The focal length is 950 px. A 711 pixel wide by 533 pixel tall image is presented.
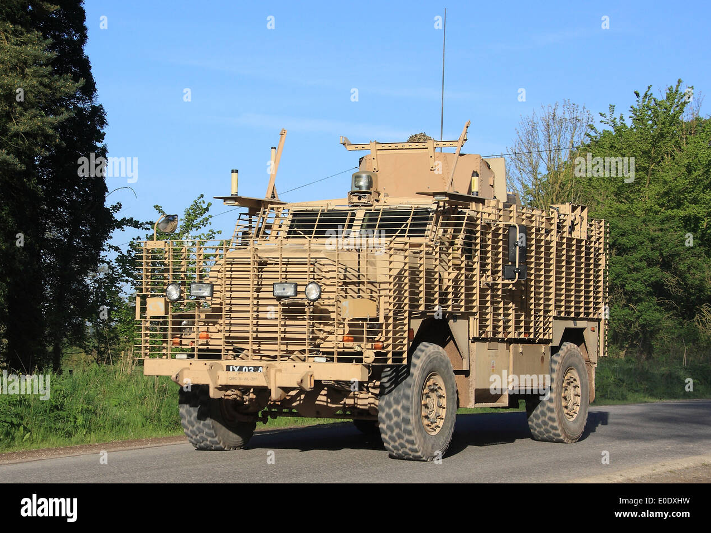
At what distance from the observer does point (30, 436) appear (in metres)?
13.6

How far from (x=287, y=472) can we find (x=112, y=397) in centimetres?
590

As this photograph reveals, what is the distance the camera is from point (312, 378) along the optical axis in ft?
35.0

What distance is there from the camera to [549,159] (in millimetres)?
42440

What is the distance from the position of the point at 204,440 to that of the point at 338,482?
3251 mm

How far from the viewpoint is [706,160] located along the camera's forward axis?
44036 millimetres

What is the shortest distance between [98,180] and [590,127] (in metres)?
28.4

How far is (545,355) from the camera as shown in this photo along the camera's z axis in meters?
14.5

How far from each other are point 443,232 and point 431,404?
96.5 inches

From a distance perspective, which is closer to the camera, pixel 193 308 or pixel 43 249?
pixel 193 308

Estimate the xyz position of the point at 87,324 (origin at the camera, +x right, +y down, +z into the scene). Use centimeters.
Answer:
(-784, 169, 2765)

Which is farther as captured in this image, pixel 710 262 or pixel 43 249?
pixel 710 262

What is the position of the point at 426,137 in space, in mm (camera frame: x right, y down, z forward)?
(1228, -2230, 16422)

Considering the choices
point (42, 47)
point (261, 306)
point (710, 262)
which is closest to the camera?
point (261, 306)

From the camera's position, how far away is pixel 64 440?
1383 cm

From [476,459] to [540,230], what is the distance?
3.91 metres

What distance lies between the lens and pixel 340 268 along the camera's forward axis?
439 inches

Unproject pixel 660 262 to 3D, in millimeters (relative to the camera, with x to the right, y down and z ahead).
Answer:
(12757, -152, 39598)

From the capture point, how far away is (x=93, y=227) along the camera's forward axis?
90.3 ft

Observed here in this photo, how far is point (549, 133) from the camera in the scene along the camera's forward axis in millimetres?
43878

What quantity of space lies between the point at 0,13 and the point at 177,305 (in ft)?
47.0
